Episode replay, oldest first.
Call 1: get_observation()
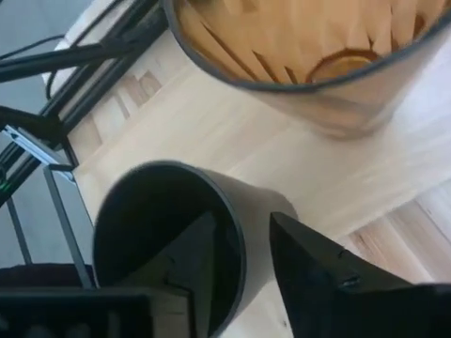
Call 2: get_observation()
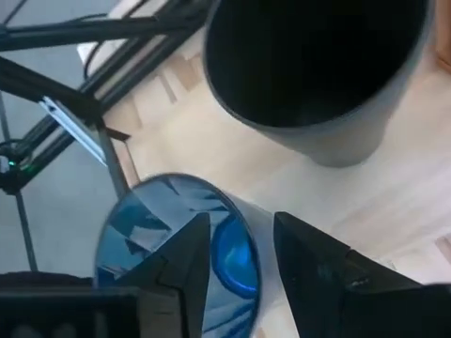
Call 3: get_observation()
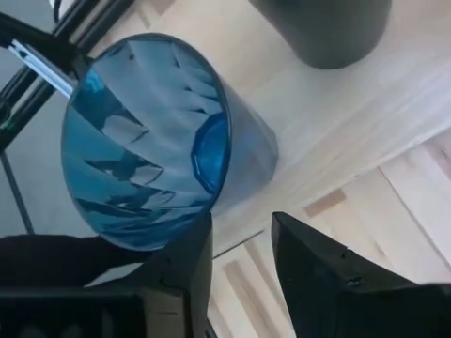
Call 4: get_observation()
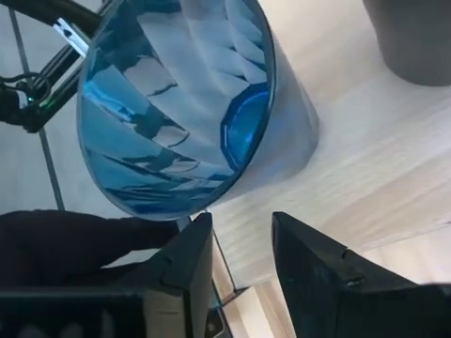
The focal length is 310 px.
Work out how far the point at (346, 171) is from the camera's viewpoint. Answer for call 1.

Roughly 21.5 cm from the viewpoint.

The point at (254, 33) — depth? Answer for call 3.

It's roughly 22.2 cm from the lens.

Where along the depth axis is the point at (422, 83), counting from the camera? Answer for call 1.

The point at (422, 83) sits about 20.1 cm away.

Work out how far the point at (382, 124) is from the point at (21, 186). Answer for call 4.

About 251.7 cm.

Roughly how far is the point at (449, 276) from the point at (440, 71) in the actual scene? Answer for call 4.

Looks like 21.5 cm.

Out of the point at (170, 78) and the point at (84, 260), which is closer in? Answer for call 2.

The point at (170, 78) is in front.

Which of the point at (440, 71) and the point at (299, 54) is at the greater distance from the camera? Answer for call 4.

I think the point at (299, 54).

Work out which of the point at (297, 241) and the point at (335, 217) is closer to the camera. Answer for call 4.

I'd say the point at (297, 241).

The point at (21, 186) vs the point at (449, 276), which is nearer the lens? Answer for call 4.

the point at (449, 276)

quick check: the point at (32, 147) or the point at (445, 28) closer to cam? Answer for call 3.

The point at (445, 28).

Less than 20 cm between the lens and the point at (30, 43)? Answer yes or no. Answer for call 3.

No

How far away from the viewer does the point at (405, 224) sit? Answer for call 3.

About 30.8 cm from the camera.

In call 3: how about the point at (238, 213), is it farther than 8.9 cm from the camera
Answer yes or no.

Yes

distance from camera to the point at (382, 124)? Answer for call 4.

Maybe 17.3 cm.

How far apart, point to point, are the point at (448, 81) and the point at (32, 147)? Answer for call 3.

That's roughly 212.3 cm.

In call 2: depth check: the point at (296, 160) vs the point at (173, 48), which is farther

Farther: the point at (173, 48)

